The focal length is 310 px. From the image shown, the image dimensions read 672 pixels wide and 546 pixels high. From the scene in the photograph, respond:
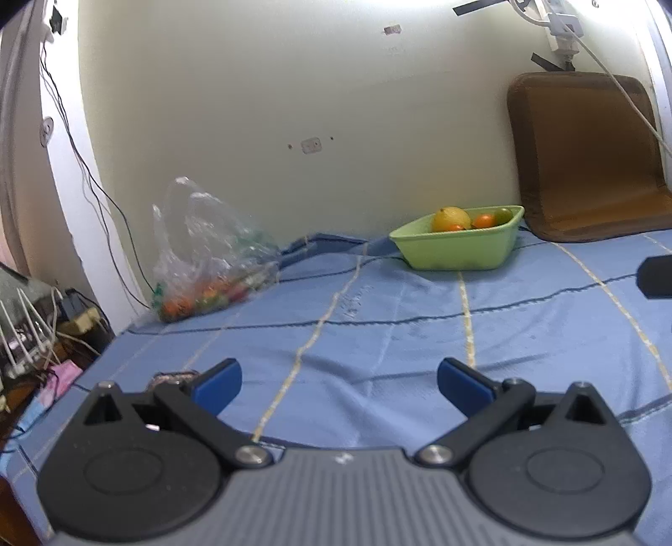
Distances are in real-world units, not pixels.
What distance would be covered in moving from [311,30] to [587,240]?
0.549 meters

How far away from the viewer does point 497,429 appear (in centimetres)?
6.3

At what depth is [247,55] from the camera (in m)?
0.432

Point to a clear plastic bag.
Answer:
(210, 256)

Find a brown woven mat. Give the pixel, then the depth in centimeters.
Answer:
(588, 160), 38.0 centimeters

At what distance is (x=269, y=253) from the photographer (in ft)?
1.711

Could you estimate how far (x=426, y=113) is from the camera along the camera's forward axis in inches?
17.27

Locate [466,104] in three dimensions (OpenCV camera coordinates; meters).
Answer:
(0.201, -0.300, 0.417)

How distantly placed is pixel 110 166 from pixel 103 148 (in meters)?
0.060

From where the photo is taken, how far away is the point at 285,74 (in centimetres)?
44.3

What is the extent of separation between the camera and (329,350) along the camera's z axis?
0.284 m

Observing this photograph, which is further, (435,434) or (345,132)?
(345,132)

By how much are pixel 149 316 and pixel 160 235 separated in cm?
16.4

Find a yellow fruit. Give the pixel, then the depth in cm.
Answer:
[452,219], 43.3 cm

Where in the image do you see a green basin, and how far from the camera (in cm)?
(458,250), 34.7 cm

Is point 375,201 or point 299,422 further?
point 375,201

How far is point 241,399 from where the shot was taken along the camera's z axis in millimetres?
248

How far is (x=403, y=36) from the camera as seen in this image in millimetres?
383

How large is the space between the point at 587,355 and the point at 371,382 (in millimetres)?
166

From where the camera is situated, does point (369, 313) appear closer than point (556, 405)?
No

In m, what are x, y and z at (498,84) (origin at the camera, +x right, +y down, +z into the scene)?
(0.256, -0.336, 0.388)
